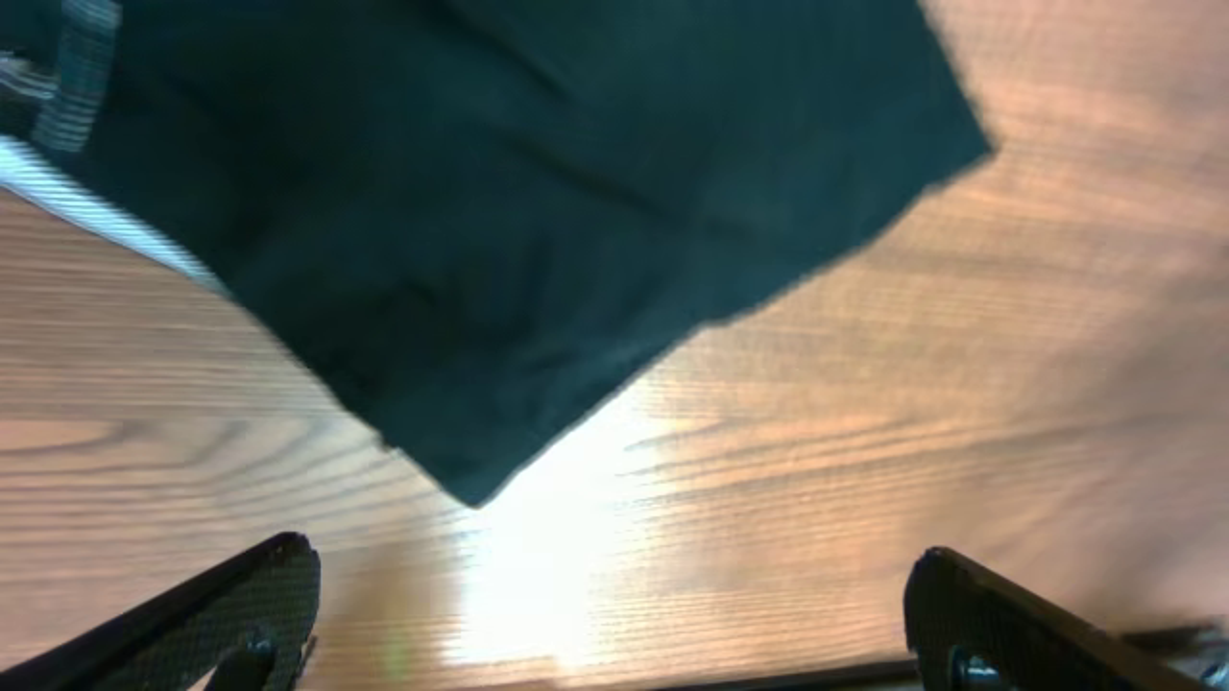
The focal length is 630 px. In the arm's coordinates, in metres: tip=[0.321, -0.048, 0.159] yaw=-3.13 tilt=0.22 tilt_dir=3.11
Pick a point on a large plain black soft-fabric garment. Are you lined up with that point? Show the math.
Large plain black soft-fabric garment: at (492, 189)
Spot straight below the gripper: (523, 244)
Gap right in the image ≈ -0.010 m
Gap up in the image ≈ 0.022 m
Image right, in the arm's axes = (cos(yaw), sin(yaw)) = (cos(-3.13), sin(-3.13)) = (-1.000, -0.012)
Image up, in the arm's axes = (-sin(yaw), cos(yaw)) = (0.012, -1.000)
Move = gap right × image right + gap up × image up = -0.010 × (-1.000, -0.012) + 0.022 × (0.012, -1.000) = (0.010, -0.022) m
Target = tip + move = (0.321, -0.048) + (0.010, -0.022) = (0.331, -0.070) m
Length of the move = √(0.010² + (-0.022)²) = 0.024 m
Lined up (within 0.02 m)? 0.024 ≥ 0.02, so no
